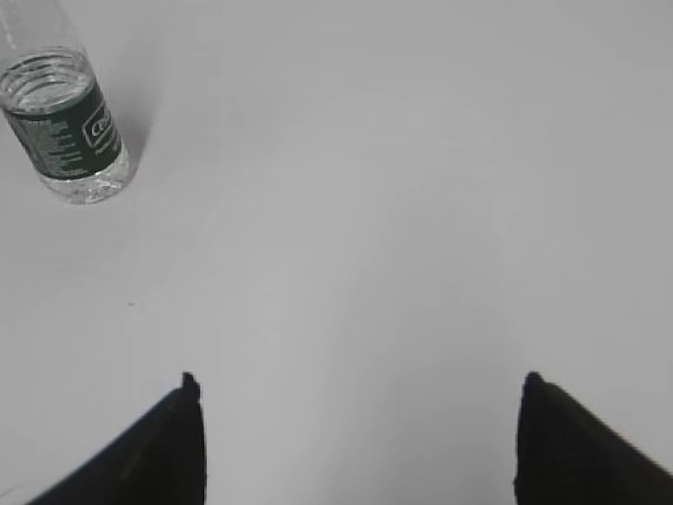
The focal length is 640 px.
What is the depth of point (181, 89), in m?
0.522
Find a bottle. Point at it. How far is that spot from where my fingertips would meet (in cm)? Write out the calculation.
Where the fingertips would meet: pixel (361, 428), depth ≈ 12.1 cm
Bottle: pixel (29, 53), depth ≈ 36.9 cm
Ahead = object depth - fingertip depth = 36.9 - 12.1 = 24.8 cm
Right of the fingertips ≈ -19.0 cm
Down from the fingertips ≈ -16.1 cm
Total distance = √(ahead² + right² + down²) = √(24.8² + (-19.0)² + (-16.1)²) = 35.1 cm
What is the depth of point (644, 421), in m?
0.359
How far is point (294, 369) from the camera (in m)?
0.375
